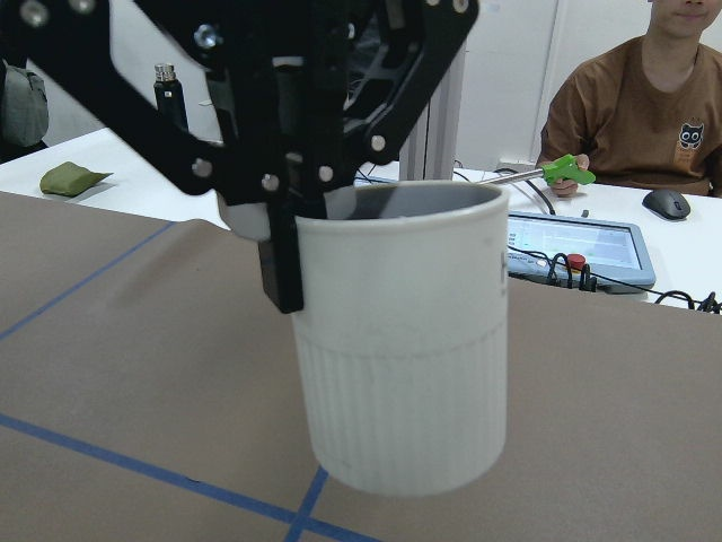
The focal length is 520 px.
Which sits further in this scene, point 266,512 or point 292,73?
point 266,512

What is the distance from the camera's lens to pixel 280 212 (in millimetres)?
163

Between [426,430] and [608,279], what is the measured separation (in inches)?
28.83

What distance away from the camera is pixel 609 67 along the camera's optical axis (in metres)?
1.326

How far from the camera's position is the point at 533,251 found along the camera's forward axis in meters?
0.890

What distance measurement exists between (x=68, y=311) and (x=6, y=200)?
16.54 inches

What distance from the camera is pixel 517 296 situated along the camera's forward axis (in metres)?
0.645

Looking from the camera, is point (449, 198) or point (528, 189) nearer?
point (449, 198)

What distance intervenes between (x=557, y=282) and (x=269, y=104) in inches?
29.27

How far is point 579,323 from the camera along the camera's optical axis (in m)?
0.597

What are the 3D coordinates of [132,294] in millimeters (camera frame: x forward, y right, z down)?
(640, -282, 30)

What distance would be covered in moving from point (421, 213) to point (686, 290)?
805 mm

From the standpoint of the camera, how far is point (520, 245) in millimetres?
920

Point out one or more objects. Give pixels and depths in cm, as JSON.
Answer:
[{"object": "cup", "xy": [401, 361], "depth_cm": 17.3}]

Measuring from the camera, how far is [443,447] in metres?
0.184

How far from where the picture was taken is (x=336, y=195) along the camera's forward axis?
6.68 inches

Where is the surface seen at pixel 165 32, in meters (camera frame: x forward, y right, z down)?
(0.138, -0.052, -0.063)
